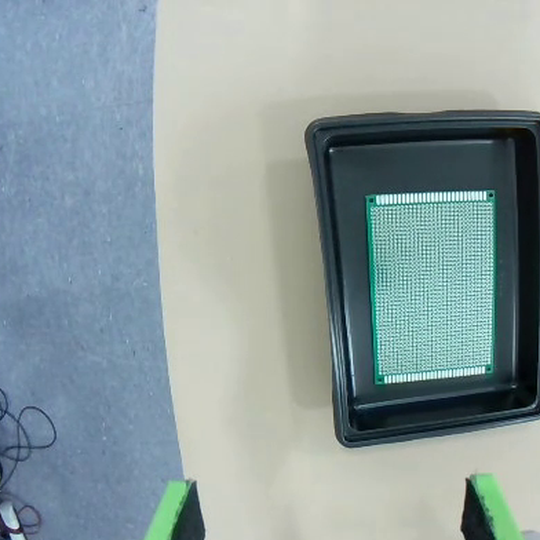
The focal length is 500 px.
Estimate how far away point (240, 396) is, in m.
0.32
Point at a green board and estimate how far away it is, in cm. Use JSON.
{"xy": [431, 240], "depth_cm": 29.1}
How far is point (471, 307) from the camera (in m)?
0.30
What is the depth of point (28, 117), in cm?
101.0
